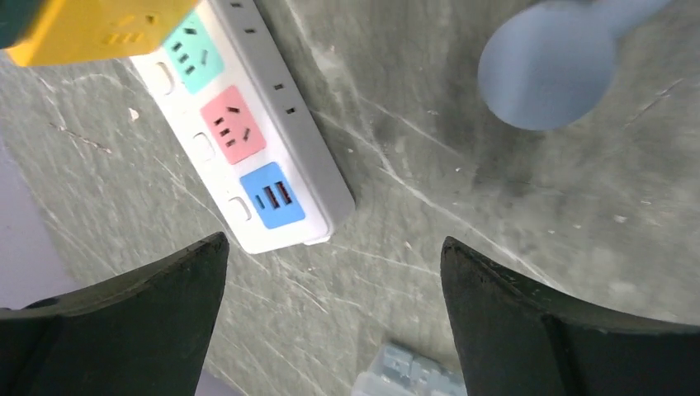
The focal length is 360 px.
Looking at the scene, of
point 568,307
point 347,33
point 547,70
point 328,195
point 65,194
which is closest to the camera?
point 568,307

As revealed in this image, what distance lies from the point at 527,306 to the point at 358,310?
183 millimetres

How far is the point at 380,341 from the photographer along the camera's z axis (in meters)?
0.25

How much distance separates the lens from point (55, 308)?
7.1cm

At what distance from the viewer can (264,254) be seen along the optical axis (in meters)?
0.27

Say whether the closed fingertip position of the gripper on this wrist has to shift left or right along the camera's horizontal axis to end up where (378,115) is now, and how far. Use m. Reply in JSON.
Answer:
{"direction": "right", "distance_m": 0.021}

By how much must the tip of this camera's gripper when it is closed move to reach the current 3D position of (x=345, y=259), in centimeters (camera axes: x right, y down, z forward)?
(0.4, 2.1, 8.4)

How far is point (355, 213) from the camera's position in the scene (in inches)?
8.34

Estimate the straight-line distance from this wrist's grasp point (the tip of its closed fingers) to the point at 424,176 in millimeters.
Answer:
61

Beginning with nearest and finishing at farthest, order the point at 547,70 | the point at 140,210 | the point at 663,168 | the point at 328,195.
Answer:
the point at 547,70
the point at 663,168
the point at 328,195
the point at 140,210

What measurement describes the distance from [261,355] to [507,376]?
31.4cm

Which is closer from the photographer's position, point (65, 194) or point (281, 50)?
point (281, 50)

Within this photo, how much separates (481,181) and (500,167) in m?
0.01

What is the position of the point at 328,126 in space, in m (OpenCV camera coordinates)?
(-0.011, -0.040, 0.194)

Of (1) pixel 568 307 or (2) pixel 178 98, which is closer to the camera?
(1) pixel 568 307

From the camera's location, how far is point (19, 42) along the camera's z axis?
129 millimetres

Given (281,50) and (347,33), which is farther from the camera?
(281,50)

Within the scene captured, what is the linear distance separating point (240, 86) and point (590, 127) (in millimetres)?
152

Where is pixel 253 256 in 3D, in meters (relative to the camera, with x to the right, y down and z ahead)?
(-0.075, 0.045, 0.282)

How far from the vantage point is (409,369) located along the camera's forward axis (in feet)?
0.75

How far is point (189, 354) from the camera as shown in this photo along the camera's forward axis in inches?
4.39

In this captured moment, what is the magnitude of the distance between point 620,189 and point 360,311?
0.17 meters

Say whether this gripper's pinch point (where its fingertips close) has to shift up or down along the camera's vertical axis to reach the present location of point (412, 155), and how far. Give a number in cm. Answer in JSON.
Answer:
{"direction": "up", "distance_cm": 4.0}

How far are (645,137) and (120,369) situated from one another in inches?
7.03

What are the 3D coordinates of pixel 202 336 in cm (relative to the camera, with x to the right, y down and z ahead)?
(-5.0, 4.7, 12.2)

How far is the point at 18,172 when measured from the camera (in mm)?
446

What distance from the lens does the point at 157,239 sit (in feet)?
1.14
